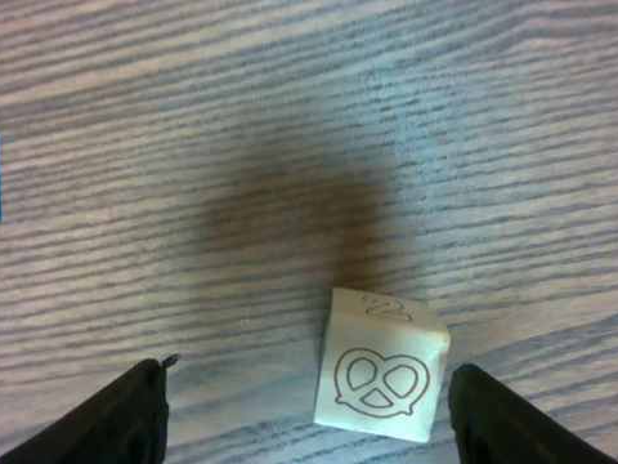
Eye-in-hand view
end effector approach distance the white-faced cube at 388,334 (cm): 1.1
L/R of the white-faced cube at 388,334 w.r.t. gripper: right
